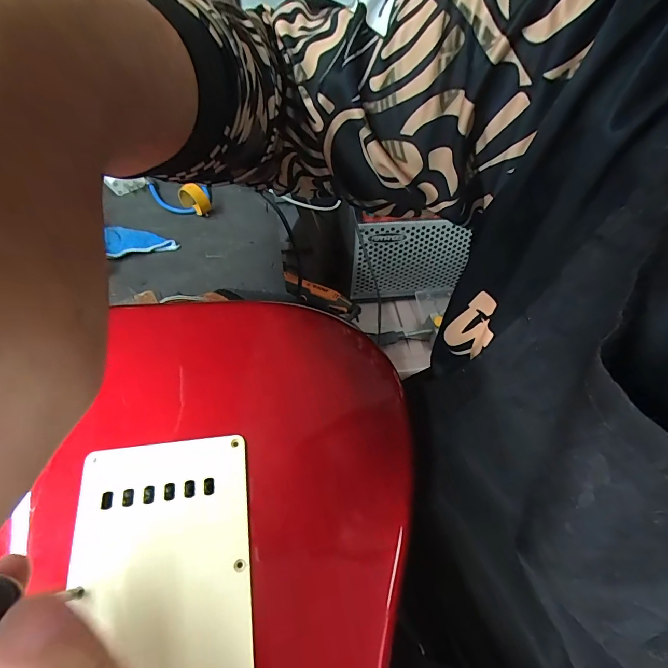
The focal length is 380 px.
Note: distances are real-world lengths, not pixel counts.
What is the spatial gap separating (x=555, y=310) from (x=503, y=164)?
86 mm

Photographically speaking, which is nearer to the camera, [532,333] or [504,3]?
[504,3]

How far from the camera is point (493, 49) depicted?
182 mm

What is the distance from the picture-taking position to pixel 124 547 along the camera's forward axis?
201 mm

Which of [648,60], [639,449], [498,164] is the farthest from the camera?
[498,164]

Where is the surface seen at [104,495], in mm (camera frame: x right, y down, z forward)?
(-129, 91, 213)

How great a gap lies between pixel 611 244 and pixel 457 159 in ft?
0.32

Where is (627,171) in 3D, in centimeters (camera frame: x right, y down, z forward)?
(13.4, -7.4, 17.3)

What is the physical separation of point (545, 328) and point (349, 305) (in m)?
0.65

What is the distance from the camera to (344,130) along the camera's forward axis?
0.25 meters

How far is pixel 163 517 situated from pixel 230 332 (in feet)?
0.44

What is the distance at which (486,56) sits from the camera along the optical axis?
184 millimetres

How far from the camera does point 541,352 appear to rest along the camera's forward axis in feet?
0.74

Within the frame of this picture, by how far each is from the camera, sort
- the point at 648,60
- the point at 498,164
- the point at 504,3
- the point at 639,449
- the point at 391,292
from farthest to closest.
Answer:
the point at 391,292
the point at 498,164
the point at 504,3
the point at 648,60
the point at 639,449

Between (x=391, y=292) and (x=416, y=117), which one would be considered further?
(x=391, y=292)

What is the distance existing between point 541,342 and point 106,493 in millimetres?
264

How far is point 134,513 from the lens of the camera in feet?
0.69

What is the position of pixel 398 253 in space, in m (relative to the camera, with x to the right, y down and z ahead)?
(0.139, -0.174, 0.819)

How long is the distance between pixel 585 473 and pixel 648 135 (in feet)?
0.48

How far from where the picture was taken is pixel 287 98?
0.807 feet

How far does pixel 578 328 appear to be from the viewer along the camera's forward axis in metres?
0.20

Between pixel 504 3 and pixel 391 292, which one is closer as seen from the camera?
pixel 504 3

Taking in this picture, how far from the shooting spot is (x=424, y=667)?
310 millimetres
